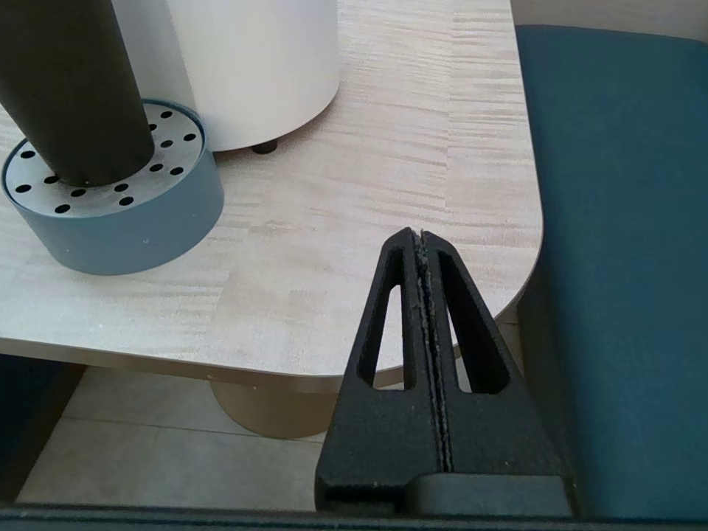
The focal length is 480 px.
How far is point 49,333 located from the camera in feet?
0.91

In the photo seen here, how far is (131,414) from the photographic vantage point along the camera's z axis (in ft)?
3.45

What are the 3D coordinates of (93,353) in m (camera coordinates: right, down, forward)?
(-0.147, 0.050, 0.272)

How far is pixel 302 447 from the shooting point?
0.99 metres

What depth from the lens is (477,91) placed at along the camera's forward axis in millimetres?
437

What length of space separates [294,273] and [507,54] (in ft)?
1.13

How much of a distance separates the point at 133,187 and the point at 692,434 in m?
0.62

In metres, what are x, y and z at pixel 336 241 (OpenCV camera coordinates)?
(-0.011, -0.016, 0.320)

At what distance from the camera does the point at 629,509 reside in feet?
1.58

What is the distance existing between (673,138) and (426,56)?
0.68m

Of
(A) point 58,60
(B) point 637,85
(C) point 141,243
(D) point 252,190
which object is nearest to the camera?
(A) point 58,60

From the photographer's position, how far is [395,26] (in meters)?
0.52

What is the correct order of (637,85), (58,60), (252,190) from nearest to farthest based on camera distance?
(58,60), (252,190), (637,85)

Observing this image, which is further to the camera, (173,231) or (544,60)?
(544,60)

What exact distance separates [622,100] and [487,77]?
2.279 feet

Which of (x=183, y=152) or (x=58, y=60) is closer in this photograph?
(x=58, y=60)

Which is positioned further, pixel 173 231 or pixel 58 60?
pixel 173 231

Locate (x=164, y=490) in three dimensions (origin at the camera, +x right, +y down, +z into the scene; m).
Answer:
(-0.375, 0.447, 0.947)

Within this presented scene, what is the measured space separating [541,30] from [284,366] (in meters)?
1.25

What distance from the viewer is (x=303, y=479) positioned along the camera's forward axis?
0.95 m

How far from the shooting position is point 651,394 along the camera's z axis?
560mm

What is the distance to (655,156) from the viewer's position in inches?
33.40

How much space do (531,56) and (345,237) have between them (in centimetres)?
100.4
